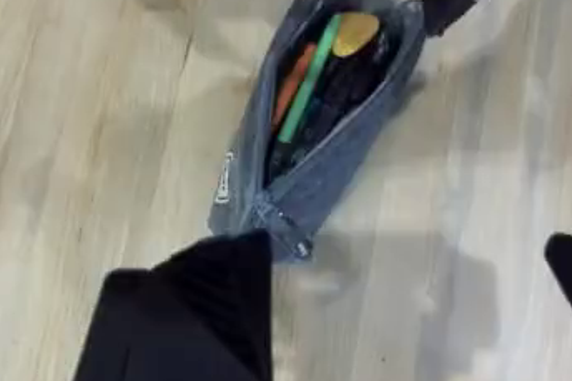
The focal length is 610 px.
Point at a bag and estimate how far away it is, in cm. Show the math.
Pixel: (286, 205)
Edges: (256, 84), (370, 147)
Size in pixels = √((370 − 256)² + (147 − 84)²) = 130 px
True size ≈ 9.0 cm
Depth = focal length × true size ÷ size in pixels = 610 × 9.0 ÷ 130 = 42.2 cm
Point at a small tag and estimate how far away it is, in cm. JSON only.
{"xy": [223, 178], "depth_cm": 45.3}
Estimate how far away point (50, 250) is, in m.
0.500
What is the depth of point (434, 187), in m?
0.479
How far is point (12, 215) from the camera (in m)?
0.508
